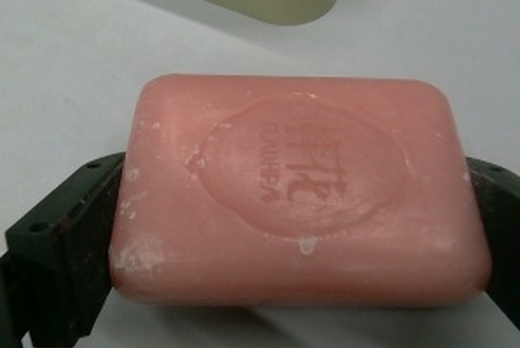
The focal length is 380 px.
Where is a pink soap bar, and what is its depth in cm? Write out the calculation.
Pixel: (295, 200)
Edge pixels: (121, 189), (472, 192)
Apparent size = sqrt((472 - 121)^2 + (192 - 189)^2) = 351 px
Real size ≈ 7.0 cm
Depth = focal length * real size / apparent size = 380 * 7.0 / 351 = 7.6 cm
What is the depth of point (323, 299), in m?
0.069
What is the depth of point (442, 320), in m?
0.094
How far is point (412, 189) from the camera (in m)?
0.074
